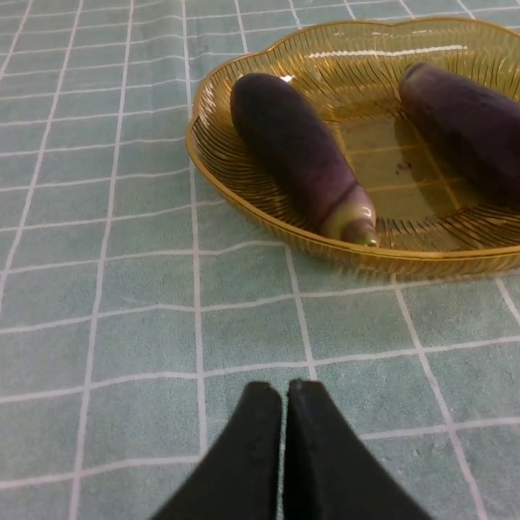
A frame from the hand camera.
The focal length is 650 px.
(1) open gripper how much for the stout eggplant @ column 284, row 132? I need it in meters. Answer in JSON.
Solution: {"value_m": 0.037}
